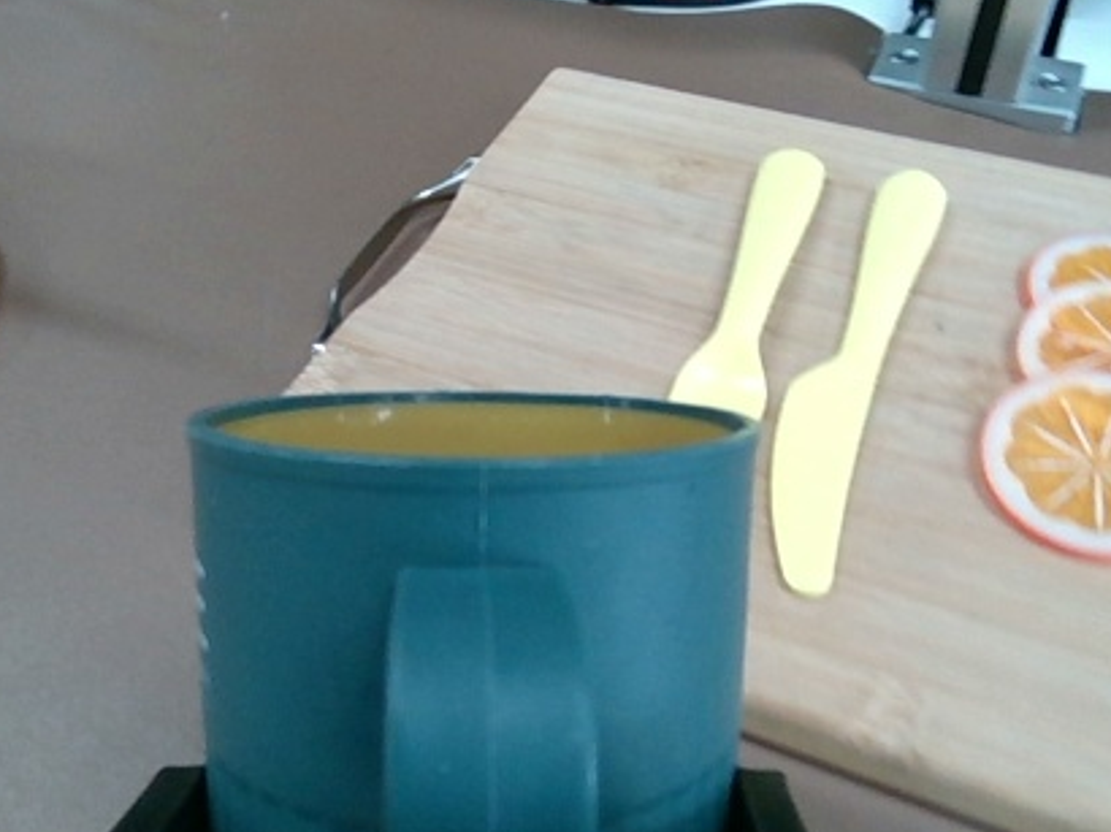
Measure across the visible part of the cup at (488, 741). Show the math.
Actual size ≈ 6.4 cm
Edges: (207, 741), (735, 741)
Apparent size = 735 − 207 = 528 px
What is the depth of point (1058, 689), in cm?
23.7
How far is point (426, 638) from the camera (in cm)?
10.0
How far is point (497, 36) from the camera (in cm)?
47.5
